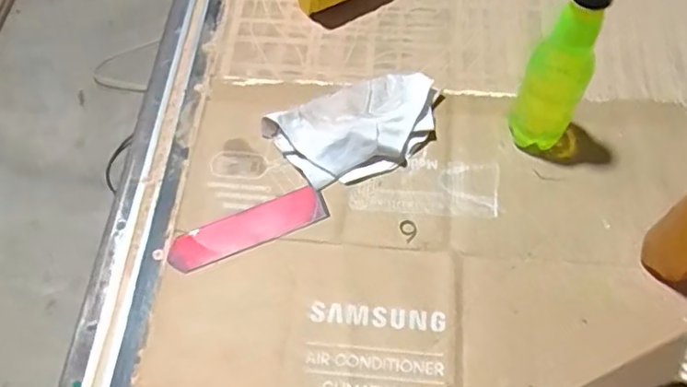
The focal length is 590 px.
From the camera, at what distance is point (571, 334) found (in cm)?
50.6

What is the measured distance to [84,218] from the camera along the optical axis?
1.311 m

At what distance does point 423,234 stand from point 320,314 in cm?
12.1

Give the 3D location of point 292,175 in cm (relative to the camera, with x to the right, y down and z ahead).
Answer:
(-5.1, -1.8, 58.4)

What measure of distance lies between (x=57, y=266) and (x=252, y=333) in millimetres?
922

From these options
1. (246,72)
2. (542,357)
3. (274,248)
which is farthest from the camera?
(246,72)

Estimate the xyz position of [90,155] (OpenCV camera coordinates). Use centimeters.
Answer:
(-62.0, -9.4, 144.2)

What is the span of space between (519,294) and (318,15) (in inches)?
14.94

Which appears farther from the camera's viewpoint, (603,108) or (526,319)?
(603,108)

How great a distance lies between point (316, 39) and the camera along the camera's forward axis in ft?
2.181

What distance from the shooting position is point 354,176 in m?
0.578

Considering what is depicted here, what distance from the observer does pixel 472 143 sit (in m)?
0.594

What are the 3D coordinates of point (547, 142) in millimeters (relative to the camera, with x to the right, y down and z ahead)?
(200, -50, 578)

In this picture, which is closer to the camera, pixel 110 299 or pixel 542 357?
pixel 542 357

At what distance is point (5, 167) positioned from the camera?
56.65 inches

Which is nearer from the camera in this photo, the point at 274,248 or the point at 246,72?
the point at 274,248

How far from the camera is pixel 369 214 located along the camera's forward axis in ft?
1.855

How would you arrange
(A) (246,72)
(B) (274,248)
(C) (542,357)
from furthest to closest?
1. (A) (246,72)
2. (B) (274,248)
3. (C) (542,357)

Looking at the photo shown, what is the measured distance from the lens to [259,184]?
0.584 m

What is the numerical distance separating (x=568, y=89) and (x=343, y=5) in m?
0.286

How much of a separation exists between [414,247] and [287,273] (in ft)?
0.395

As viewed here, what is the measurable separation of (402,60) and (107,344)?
41.9 centimetres

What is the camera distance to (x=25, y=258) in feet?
4.228
